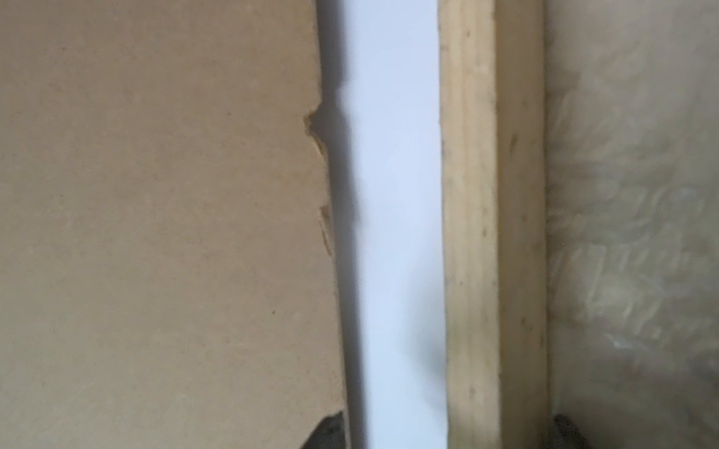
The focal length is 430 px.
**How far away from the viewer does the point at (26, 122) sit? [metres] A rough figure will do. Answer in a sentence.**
The point at (26, 122) appears at a camera distance of 0.19 metres.

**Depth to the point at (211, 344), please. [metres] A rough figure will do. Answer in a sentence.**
The point at (211, 344) lies at roughly 0.16 metres from the camera.

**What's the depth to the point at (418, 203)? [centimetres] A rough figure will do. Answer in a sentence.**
Along the camera's viewing axis, the point at (418, 203) is 11 centimetres out.

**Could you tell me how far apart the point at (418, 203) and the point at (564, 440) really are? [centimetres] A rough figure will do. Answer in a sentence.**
A straight line from the point at (418, 203) to the point at (564, 440) would be 6 centimetres long.

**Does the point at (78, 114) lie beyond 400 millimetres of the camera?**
No.

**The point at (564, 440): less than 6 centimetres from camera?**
No.

